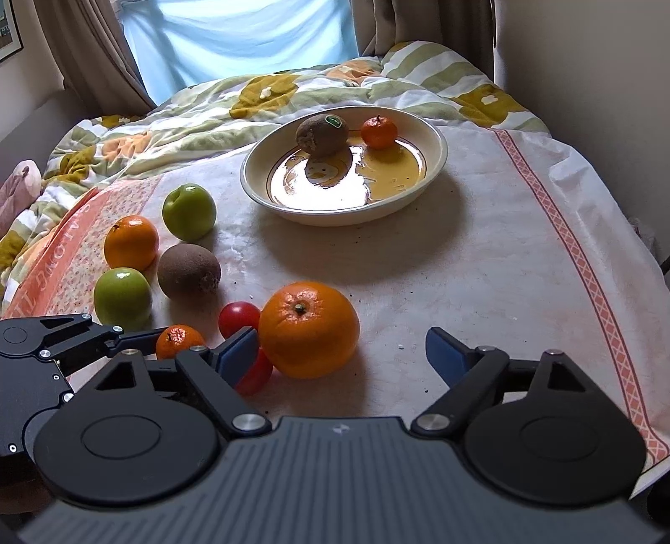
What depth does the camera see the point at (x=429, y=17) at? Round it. 88 cm
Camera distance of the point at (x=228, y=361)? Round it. 10 cm
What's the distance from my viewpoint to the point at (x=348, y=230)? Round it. 26 cm
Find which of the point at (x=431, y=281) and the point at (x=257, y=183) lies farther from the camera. the point at (x=257, y=183)
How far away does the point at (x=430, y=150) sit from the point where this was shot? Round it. 28 cm
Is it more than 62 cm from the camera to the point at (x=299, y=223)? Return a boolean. false
